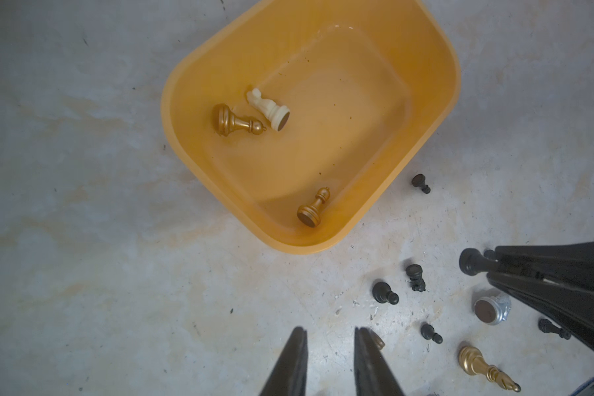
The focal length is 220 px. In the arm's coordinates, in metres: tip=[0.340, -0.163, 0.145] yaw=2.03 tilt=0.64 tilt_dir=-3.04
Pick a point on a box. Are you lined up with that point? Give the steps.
Box: at (205, 58)
Going straight down, the gripper lands at: (288, 276)
Error right in the image: about -0.069 m
Error up in the image: about 0.157 m
Image right, in the arm's axes = (cos(yaw), sin(yaw)) = (cos(2.03), sin(2.03)) = (-0.443, 0.896)
Image up, in the arm's axes = (-sin(yaw), cos(yaw)) = (-0.896, -0.443)
Move = error right * image right + error up * image up = -0.069 * (-0.443, 0.896) + 0.157 * (-0.896, -0.443) = (-0.110, -0.131) m
New position = tip + move = (0.340, -0.163) + (-0.110, -0.131) = (0.230, -0.294) m
Length of the move = sqrt((-0.110)^2 + (-0.131)^2) = 0.171 m
Lined up (within 0.02 m)? 0.171 >= 0.02, so no
